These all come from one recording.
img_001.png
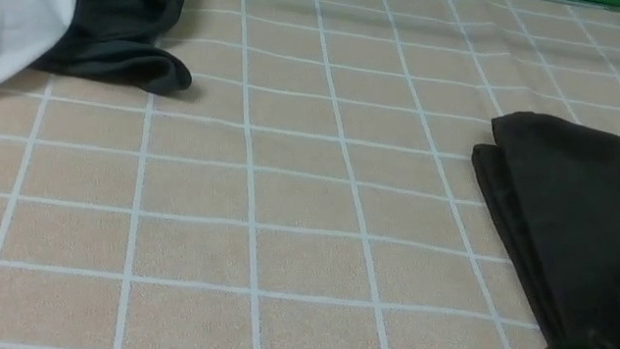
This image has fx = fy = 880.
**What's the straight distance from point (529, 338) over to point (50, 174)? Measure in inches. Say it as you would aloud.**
eight inches

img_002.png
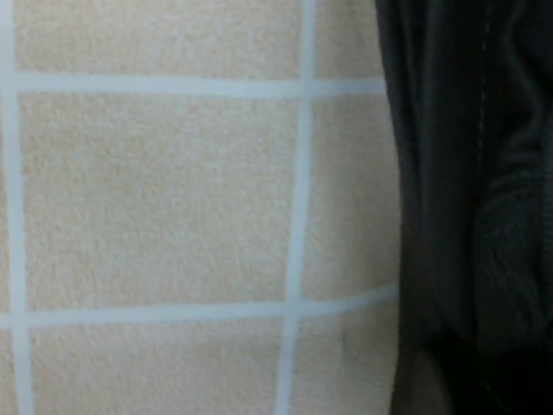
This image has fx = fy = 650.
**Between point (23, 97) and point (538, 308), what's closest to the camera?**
point (23, 97)

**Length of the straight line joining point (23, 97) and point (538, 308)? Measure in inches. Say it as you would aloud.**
four inches

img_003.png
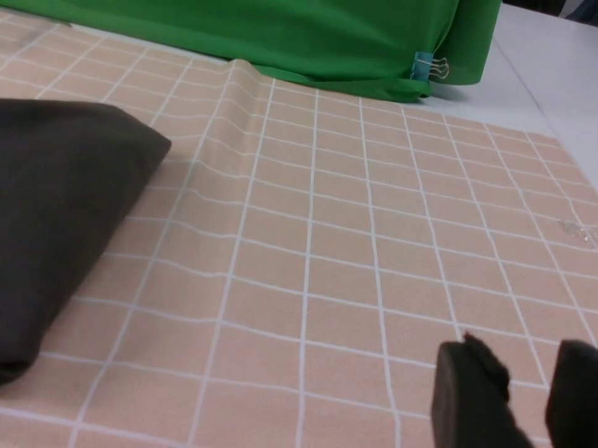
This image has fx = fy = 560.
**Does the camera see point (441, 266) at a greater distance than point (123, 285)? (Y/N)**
Y

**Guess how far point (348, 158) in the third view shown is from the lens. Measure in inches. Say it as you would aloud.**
twenty inches

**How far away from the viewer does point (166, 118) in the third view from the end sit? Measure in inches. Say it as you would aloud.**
sixteen inches

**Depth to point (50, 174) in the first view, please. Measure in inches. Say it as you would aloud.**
fourteen inches

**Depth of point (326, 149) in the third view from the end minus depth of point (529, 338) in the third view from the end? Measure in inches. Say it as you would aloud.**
three inches

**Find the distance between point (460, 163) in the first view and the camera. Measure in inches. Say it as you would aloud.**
seventeen inches

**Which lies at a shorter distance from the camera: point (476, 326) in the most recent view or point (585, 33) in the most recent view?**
point (476, 326) in the most recent view

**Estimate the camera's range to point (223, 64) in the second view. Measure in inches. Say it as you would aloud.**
four inches

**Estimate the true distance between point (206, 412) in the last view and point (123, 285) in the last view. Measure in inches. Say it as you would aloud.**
four inches

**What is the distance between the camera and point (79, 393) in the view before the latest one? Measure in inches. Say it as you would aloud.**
five inches

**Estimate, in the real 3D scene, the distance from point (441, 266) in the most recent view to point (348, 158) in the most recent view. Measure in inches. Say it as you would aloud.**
six inches

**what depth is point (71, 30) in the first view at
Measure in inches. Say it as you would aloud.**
seventeen inches

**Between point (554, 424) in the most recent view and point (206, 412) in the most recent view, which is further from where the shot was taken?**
point (206, 412) in the most recent view

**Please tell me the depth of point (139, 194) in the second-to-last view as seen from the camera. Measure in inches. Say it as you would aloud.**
four inches

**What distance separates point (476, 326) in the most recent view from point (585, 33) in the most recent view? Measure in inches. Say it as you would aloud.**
forty-four inches

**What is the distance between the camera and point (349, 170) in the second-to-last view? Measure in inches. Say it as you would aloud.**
five inches

